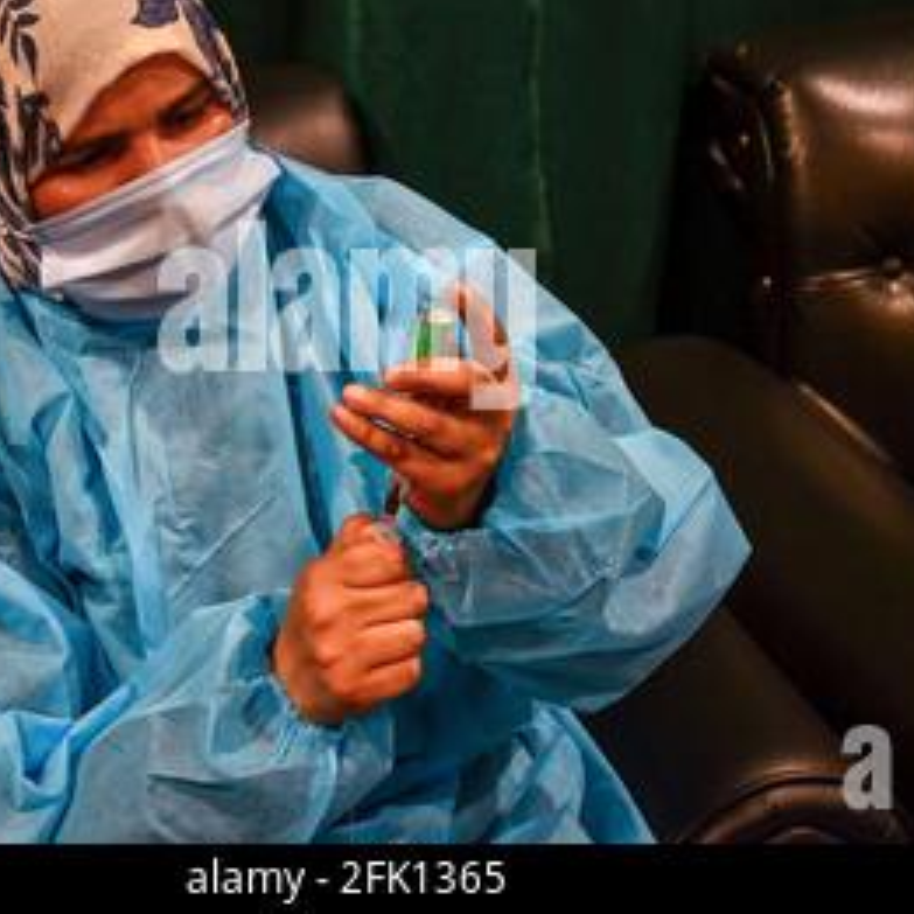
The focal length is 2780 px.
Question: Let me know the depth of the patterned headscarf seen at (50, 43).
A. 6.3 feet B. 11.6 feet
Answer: A

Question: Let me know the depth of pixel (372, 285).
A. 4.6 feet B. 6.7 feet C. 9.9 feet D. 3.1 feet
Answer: B

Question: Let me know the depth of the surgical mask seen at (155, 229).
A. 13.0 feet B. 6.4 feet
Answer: B

